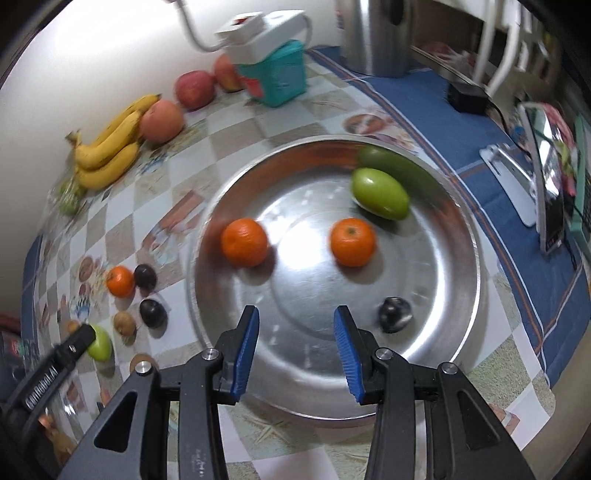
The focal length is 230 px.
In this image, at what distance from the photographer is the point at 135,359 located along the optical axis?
178mm

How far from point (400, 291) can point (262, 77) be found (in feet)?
0.914

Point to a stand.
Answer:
[508,187]

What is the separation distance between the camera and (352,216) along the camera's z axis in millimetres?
189

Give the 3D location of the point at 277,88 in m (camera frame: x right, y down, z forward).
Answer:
(-0.022, -0.210, 0.231)

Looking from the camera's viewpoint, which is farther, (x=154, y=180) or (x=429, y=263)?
(x=154, y=180)

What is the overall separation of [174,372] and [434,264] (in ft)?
0.621

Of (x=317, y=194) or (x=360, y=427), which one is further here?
(x=317, y=194)

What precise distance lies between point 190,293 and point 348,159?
0.177 metres

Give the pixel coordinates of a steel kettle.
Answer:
(376, 33)

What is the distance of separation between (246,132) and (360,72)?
223 mm

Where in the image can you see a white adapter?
(267, 38)

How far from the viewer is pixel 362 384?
65 millimetres

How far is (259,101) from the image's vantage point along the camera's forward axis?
10.66 inches

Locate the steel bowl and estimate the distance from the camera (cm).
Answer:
(458, 206), 14.3 cm

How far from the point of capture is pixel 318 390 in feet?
0.466

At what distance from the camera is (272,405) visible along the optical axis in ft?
0.398

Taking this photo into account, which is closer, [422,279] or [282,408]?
[282,408]

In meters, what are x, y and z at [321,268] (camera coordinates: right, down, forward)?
(0.021, 0.011, 0.180)

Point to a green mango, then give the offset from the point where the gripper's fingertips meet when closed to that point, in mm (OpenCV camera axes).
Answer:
[379,198], offset (64, -79, 31)

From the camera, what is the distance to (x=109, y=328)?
0.643 feet

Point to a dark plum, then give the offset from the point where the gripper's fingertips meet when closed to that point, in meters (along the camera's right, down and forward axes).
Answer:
[394,309], offset (0.067, 0.001, 0.011)

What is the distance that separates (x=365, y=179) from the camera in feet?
0.541
